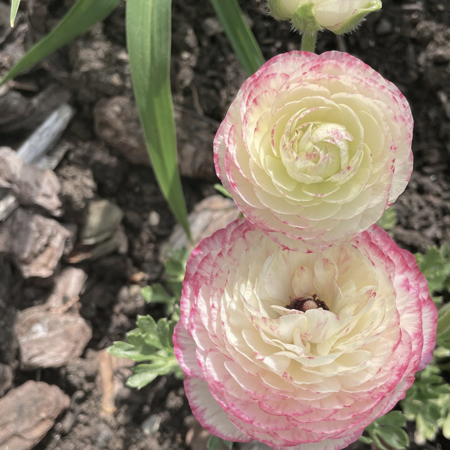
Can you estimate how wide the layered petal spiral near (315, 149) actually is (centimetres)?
6
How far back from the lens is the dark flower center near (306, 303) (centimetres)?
21
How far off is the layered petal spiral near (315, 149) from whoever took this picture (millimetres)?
181
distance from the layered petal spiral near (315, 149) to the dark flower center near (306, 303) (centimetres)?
6
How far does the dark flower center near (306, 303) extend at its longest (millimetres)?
15
